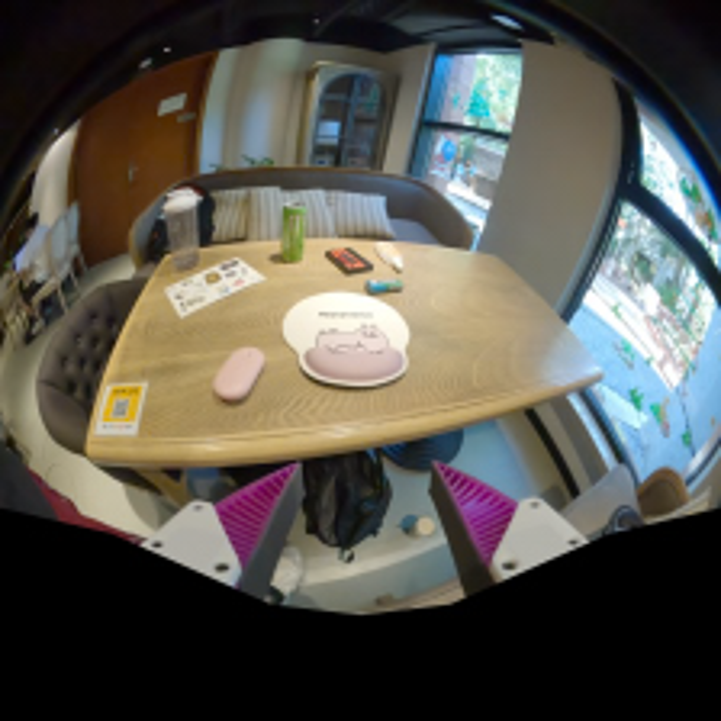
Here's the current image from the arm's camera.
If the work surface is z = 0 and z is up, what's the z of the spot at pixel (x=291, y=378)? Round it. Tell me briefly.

Its height is 0 in.

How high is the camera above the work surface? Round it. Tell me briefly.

The camera is at 13 in.

